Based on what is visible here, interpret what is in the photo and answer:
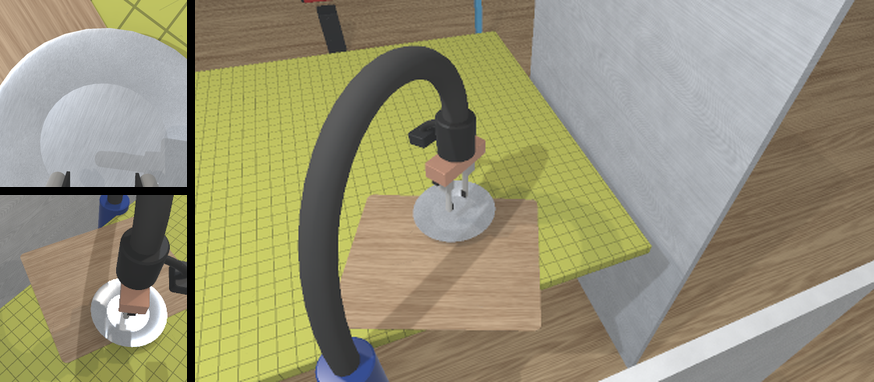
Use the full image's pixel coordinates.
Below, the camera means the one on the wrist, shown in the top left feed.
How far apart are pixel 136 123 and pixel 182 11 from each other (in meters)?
0.085

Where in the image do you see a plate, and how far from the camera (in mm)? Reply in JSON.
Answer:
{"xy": [106, 115], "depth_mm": 164}

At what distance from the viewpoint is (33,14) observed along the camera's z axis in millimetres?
163

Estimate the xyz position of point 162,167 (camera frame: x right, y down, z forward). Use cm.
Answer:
(5.2, 5.6, 16.6)

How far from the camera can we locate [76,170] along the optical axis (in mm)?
173

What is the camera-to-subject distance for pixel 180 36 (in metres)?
0.156

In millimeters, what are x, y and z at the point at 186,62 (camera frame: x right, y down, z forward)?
(60, -20, 142)

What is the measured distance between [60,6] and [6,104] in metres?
0.080

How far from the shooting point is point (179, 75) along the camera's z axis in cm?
14.6

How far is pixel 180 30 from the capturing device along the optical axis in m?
0.156

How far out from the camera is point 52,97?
0.538 feet

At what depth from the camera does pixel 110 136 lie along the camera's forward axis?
0.545 feet

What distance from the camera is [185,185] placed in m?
0.159
